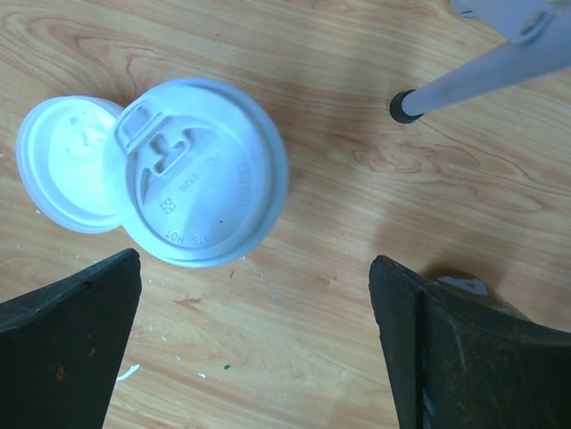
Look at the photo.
Query: please estimate depth for pixel (319, 227)
1) 28.2 cm
2) 59.0 cm
3) 13.5 cm
Result: 1) 28.2 cm
Query: please estimate depth for pixel (96, 283)
1) 11.0 cm
2) 23.0 cm
3) 48.2 cm
4) 5.3 cm
Result: 1) 11.0 cm
Query: please estimate depth for pixel (98, 299)
1) 23.6 cm
2) 2.4 cm
3) 11.1 cm
4) 5.2 cm
Result: 3) 11.1 cm
